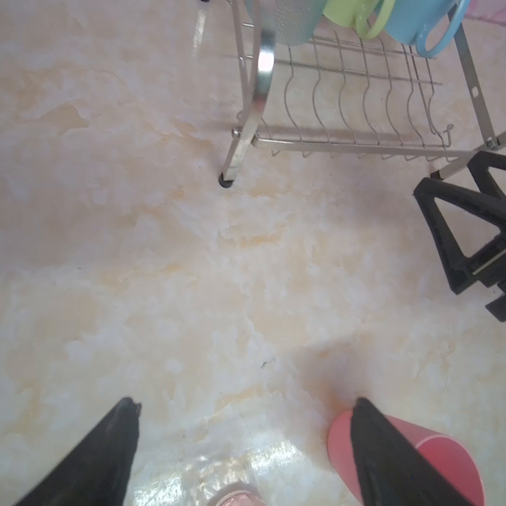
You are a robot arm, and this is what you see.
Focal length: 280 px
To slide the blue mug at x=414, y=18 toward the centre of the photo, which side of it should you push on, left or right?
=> right
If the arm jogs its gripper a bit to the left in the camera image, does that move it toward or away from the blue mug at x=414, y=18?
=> away from
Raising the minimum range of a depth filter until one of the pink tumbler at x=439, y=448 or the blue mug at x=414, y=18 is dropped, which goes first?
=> the pink tumbler
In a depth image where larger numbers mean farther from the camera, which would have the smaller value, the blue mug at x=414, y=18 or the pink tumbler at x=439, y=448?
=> the pink tumbler
